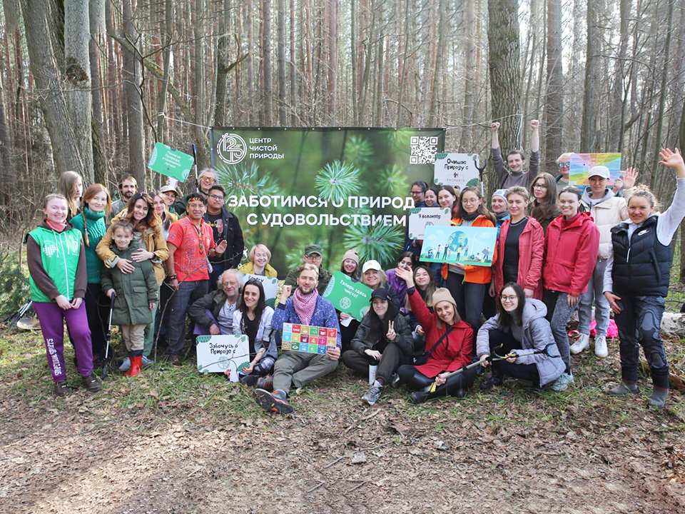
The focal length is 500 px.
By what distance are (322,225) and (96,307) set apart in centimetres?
322

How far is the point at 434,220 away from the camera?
597 cm

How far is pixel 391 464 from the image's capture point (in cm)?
371

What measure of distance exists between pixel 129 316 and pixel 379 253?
3.51m

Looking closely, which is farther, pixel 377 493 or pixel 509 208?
pixel 509 208

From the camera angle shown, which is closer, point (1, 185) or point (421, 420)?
point (421, 420)

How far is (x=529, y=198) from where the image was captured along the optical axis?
16.7 feet

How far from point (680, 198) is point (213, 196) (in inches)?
185

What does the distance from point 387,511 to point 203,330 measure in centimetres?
305

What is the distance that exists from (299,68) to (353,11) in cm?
537

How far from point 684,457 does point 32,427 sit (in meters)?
5.23

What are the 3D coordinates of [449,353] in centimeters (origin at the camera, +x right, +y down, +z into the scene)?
(106, 96, 492)

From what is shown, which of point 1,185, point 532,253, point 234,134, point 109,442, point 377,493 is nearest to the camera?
point 377,493

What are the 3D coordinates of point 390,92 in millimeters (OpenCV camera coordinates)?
(2208, -7538, 22750)

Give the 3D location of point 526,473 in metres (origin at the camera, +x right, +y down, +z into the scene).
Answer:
(1.32, 1.56, 3.57)

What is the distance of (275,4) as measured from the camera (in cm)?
1855

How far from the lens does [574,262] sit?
463 cm

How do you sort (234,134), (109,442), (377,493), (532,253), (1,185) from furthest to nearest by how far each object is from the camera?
(1,185)
(234,134)
(532,253)
(109,442)
(377,493)

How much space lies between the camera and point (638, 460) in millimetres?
3717

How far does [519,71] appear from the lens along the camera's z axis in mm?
7477

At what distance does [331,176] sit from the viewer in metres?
7.18

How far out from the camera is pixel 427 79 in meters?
22.8
